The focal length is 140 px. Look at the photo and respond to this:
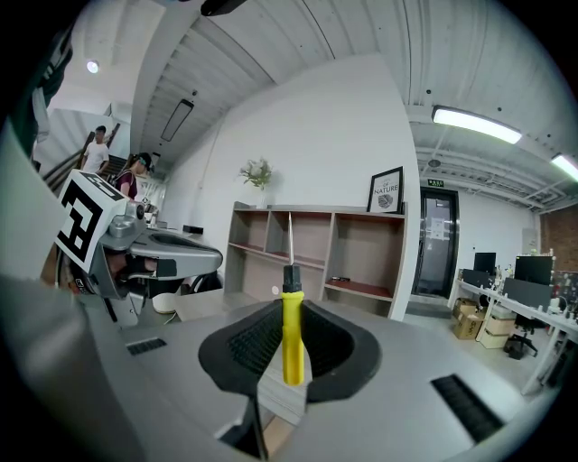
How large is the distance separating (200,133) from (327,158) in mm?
2949

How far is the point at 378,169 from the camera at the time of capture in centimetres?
55.2

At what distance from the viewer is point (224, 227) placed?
109.7 cm

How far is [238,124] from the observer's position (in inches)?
50.10

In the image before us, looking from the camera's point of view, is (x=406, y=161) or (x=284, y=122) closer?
(x=406, y=161)

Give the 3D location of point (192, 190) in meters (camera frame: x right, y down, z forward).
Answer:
(-1.397, -0.578, 1.656)

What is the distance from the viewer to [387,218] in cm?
43.9

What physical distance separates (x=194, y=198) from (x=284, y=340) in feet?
6.59

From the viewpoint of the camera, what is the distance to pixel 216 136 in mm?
1562

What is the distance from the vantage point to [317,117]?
75.4 centimetres

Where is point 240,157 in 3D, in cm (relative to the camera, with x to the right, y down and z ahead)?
(-46.1, -67.7, 111.7)

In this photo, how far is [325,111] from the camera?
0.73 m

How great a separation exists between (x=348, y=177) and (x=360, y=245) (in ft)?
1.11

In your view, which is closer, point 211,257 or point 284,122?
point 211,257

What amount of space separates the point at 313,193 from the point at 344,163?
226 millimetres

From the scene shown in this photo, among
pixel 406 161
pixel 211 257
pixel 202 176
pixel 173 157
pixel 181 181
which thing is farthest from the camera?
pixel 173 157

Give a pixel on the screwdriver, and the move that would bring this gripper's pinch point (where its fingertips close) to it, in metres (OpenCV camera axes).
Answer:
(293, 339), offset (0.008, 0.039, -0.008)

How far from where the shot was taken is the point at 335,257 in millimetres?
579
